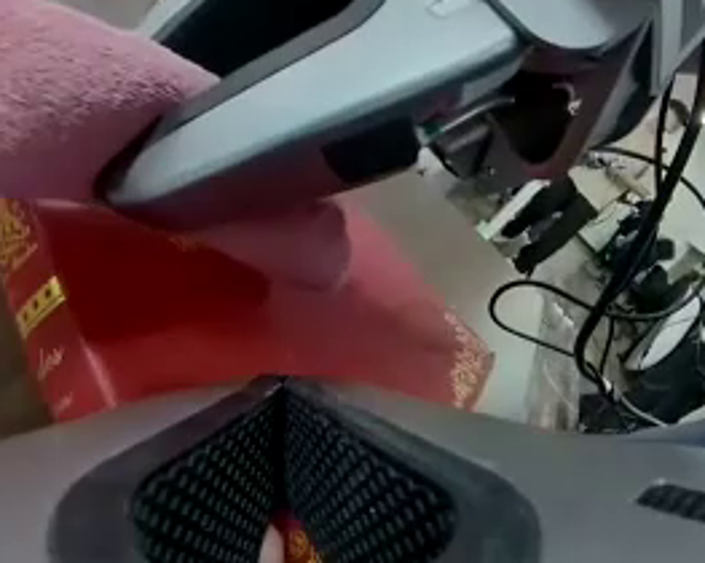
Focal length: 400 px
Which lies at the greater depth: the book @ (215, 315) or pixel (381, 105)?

The book @ (215, 315)

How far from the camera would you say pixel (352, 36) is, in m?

0.088 m

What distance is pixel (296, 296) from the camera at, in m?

0.154 m

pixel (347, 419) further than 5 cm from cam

Yes

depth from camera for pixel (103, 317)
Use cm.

9.7 cm

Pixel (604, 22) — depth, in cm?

7.4 cm

